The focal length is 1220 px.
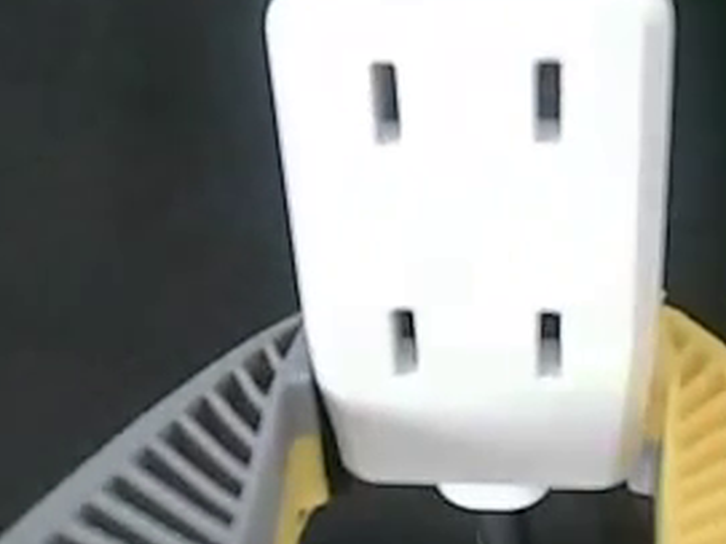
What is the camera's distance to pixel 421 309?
4.48 inches

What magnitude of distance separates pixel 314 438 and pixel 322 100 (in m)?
0.034

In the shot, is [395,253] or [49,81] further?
[49,81]

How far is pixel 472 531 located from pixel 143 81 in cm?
8.0

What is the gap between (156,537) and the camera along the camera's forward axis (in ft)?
0.320

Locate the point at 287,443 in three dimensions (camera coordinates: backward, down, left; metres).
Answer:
(-0.112, 0.015, 0.007)

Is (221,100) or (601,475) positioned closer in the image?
(601,475)

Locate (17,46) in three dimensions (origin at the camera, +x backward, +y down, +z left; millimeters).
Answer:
(-178, -33, 50)

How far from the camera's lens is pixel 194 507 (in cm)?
10.0

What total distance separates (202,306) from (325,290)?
0.227 feet

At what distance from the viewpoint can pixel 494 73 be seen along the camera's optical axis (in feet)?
0.331

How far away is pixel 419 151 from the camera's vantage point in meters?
0.105

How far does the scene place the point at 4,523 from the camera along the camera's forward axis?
19.4 cm

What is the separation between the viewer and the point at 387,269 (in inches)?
4.41

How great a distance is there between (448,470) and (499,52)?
45 mm

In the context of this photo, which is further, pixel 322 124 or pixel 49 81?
pixel 49 81

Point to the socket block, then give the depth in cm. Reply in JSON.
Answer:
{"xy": [467, 194], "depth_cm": 10.7}

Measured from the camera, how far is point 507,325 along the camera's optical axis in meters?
0.114
